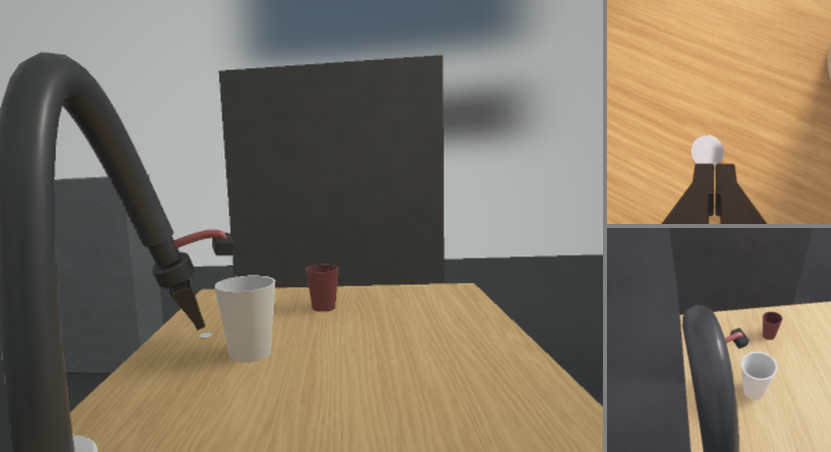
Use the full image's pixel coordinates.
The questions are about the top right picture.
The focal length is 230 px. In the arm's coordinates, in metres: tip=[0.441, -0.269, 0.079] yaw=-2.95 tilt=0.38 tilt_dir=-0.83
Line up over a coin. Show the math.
Coin: pixel (707, 150)
Spot straight below the gripper: (722, 163)
Gap right in the image: about -0.009 m
Gap up in the image: about 0.009 m
Image right, in the arm's axes = (cos(yaw), sin(yaw)) = (cos(-2.95), sin(-2.95)) = (-0.982, -0.190)
Image up, in the arm's axes = (-sin(yaw), cos(yaw)) = (0.190, -0.982)
Move = gap right * image right + gap up * image up = -0.009 * (-0.982, -0.190) + 0.009 * (0.190, -0.982) = (0.011, -0.007) m
New position = tip + move = (0.441, -0.269) + (0.011, -0.007) = (0.452, -0.276) m
Distance to move = sqrt(0.011^2 + (-0.007)^2) = 0.013 m
Lined up before the move (within 0.02 m)? 0.013 < 0.02, so yes
